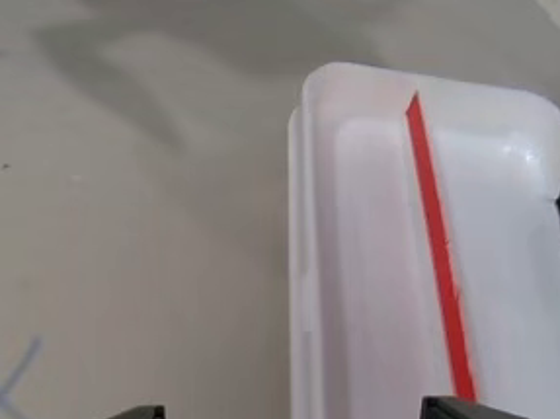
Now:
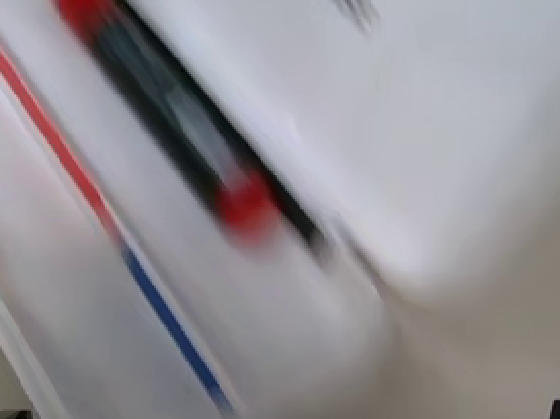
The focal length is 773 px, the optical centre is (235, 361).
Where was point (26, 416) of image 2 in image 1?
on the gripper
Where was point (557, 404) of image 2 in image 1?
on the gripper
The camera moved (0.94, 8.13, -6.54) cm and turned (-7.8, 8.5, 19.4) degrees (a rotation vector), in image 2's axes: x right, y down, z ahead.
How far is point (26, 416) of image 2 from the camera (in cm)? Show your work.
Match in image 1: it moves with the camera, so can't triangulate
Depth by eye ~ 10.3 cm
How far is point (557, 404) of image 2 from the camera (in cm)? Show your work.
Match in image 1: it moves with the camera, so can't triangulate
Depth by eye ~ 10.7 cm
